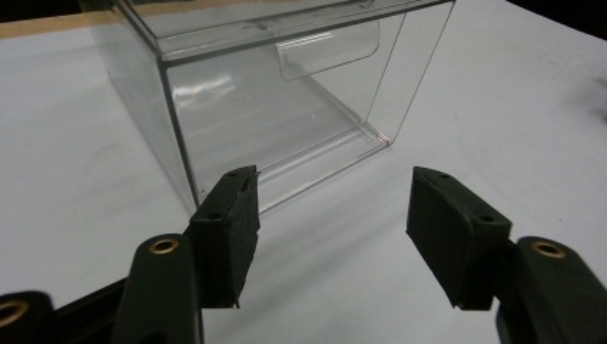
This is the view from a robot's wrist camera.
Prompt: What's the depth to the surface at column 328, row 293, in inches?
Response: 6.5

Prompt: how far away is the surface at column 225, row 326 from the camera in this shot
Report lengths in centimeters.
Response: 15.0

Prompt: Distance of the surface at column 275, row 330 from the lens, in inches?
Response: 5.9

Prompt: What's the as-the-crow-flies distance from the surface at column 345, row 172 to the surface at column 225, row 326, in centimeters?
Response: 12.4

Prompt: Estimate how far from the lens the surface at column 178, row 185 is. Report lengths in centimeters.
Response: 19.5

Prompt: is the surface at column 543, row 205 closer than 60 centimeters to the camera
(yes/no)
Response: yes

